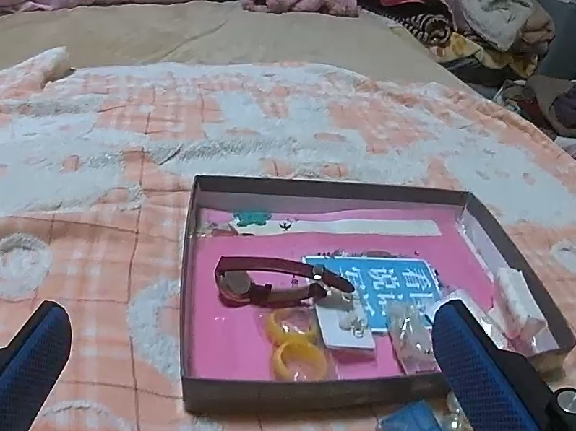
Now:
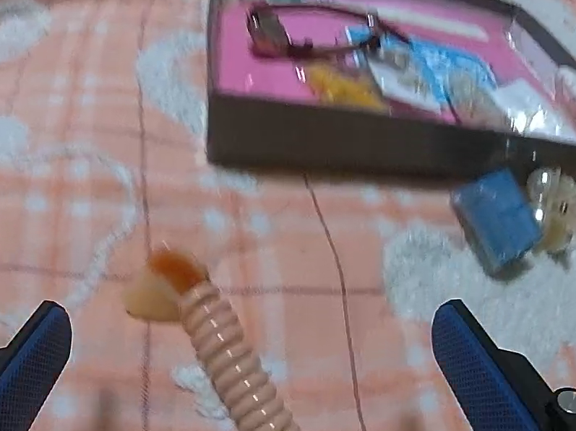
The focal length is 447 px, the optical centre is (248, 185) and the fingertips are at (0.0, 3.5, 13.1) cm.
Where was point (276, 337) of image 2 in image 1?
out of view
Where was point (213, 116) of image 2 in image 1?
[186, 386]
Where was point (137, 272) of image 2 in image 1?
out of view
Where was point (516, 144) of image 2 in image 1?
[434, 379]
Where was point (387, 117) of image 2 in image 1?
[323, 380]
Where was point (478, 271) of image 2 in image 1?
out of view
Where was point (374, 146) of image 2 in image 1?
[313, 396]
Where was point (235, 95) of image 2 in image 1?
[204, 378]
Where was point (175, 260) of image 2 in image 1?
out of view
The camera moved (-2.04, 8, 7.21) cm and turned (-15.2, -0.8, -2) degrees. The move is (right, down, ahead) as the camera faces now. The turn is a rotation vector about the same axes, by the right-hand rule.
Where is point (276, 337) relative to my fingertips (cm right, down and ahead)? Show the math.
Same point in image 1: out of view, so can't triangulate
Estimated depth ≈ 15.7 cm
Right of the camera ≈ 1.0 cm
Down from the camera ≈ 5.6 cm
Offset = (right, down, depth) - fingertips = (1.0, 5.6, 15.7) - (0.0, 3.5, 13.1) = (1.0, 2.1, 2.6) cm
If I closed now, would that point be between the fingertips? no
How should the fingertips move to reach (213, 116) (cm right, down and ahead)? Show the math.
Same point in image 1: (186, 386)
Lens distortion: too large to triangulate
Estimated depth ≈ 18.9 cm
Right of the camera = (x - centre x) · depth / focal length = (213 - 248) · 18.9 / 447 = -1.5 cm
Down from the camera = (y - centre y) · depth / focal length = (116 - 185) · 18.9 / 447 = -2.9 cm
Offset = (right, down, depth) - fingertips = (-1.5, -2.9, 18.9) - (0.0, 3.5, 13.1) = (-1.5, -6.4, 5.8) cm
If I closed now, would that point be between the fingertips? no
